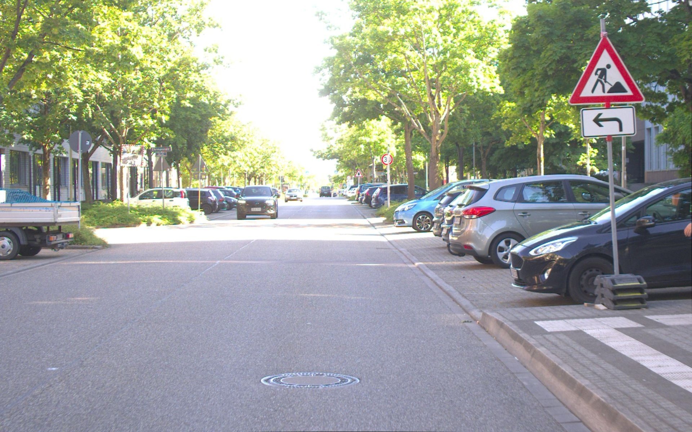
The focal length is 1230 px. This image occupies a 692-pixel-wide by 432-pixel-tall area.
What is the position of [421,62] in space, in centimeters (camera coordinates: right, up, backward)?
(352, 671, -5592)

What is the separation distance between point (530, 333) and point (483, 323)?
2.32 meters

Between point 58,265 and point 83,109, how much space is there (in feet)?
113

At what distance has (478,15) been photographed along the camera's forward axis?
51.8 metres

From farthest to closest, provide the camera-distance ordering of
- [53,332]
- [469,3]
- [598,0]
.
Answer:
[469,3]
[598,0]
[53,332]

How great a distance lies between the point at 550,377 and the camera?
9.75 m

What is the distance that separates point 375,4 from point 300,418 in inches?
1765

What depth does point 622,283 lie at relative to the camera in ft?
42.9

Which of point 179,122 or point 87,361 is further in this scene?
point 179,122

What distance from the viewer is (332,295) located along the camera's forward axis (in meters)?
17.0

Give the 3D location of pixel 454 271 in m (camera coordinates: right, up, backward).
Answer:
(1.93, -1.03, -21.49)

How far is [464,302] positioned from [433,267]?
21.2ft

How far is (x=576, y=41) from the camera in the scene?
2553 cm

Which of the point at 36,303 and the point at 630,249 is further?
the point at 36,303

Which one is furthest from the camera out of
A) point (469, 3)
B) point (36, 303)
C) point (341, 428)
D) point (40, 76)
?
point (469, 3)

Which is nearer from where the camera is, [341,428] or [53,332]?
[341,428]

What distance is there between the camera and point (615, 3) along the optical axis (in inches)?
1035

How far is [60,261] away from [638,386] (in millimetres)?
18919

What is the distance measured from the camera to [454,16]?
2036 inches

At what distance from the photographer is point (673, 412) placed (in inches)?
292

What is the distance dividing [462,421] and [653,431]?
1.52m

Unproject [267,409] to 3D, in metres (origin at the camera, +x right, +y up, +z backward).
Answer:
(-0.53, -1.37, -8.62)

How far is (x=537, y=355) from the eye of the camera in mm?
10664
